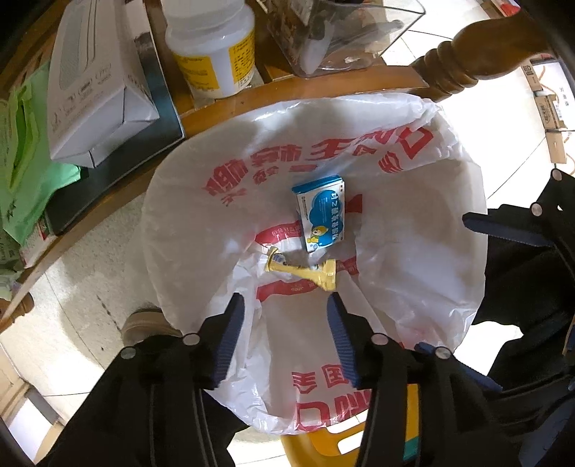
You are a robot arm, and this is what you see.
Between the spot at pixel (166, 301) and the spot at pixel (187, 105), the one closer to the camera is the spot at pixel (166, 301).
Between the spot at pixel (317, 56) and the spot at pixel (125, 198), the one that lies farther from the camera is the spot at pixel (125, 198).
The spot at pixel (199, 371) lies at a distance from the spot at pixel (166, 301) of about 1.9 inches.
